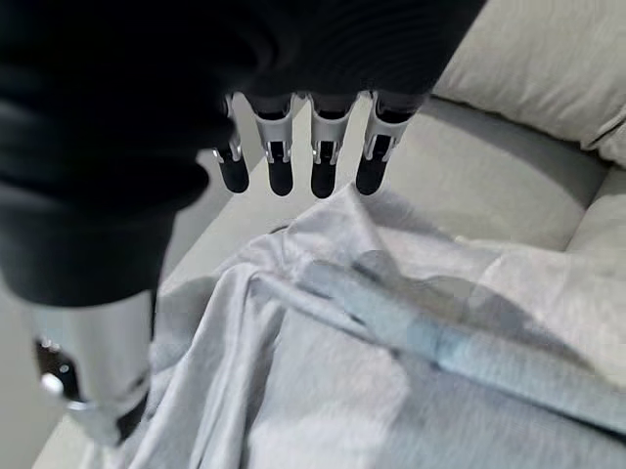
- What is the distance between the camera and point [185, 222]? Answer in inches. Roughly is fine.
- Close to 21 inches.
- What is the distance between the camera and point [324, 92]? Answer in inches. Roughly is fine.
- Close to 3 inches.
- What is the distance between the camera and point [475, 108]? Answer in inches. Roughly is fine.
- Close to 18 inches.
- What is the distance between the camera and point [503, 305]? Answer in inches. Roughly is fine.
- Close to 6 inches.
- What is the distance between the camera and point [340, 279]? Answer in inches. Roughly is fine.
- Close to 7 inches.
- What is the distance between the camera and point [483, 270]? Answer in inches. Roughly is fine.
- Close to 7 inches.
